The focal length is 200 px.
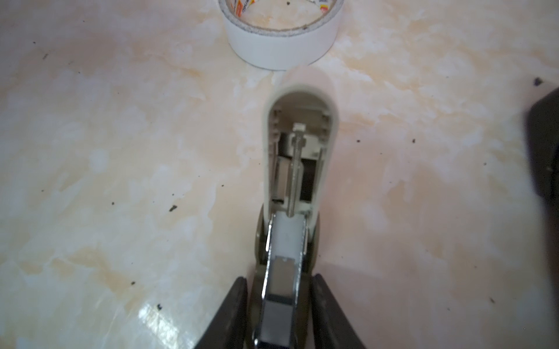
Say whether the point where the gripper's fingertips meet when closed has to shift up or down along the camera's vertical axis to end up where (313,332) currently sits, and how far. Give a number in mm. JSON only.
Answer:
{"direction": "down", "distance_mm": 19}

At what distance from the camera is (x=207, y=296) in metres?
0.10

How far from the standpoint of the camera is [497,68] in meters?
0.14

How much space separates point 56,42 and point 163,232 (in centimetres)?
19.3

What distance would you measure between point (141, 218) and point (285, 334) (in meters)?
0.10

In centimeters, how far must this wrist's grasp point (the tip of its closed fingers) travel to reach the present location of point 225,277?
2.7

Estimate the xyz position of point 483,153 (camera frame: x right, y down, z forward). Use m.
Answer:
(0.124, -0.012, 0.118)

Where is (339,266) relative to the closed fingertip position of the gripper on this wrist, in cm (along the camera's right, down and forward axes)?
(3.3, -0.6, 0.7)

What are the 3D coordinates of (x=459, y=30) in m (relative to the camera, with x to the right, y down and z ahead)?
(0.140, -0.105, 0.151)

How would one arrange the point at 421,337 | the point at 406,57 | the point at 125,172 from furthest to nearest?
the point at 406,57, the point at 125,172, the point at 421,337

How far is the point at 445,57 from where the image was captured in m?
0.14

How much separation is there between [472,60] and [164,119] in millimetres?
223

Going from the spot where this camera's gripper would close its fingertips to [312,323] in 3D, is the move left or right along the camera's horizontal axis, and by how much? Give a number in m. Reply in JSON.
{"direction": "right", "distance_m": 0.018}

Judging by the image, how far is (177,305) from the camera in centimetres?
9.9

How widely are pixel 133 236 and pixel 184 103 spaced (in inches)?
3.39

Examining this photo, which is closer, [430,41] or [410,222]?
[410,222]

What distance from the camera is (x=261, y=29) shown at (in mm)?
125

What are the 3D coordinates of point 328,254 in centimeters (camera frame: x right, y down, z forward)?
(2.7, 3.9, 10.3)

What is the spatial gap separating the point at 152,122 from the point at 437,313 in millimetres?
194

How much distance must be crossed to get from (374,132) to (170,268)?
0.14 meters

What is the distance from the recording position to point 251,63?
14.7 centimetres

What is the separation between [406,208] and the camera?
4.29 inches

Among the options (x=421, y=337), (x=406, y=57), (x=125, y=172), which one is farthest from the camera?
(x=406, y=57)

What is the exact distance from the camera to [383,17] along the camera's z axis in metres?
0.16

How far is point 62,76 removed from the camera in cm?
15.4

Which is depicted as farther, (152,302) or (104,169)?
(104,169)

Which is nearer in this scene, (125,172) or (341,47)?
(125,172)
